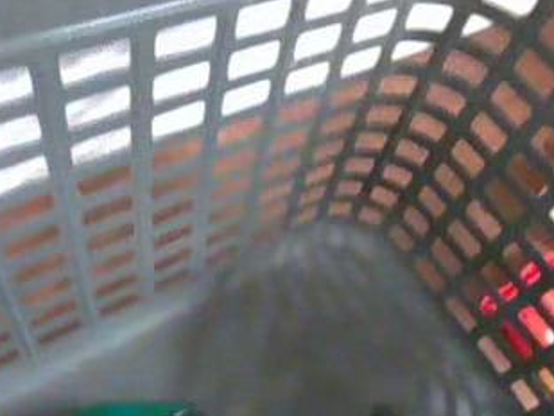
What's the depth to point x=27, y=174? A rough figure will do.
0.23 metres
Point x=298, y=147: less than 0.1 metres from camera? Answer yes or no.
No
Tell me the distance from the viewpoint to point x=321, y=70. A rough figure will do.
0.29 metres
Farther one, point x=190, y=406 or point x=138, y=15?
Point x=190, y=406
Camera-to-point x=352, y=199 range? A rough figure will do.
0.42 metres
the depth at point x=354, y=266? A rough figure will do.
0.43 metres
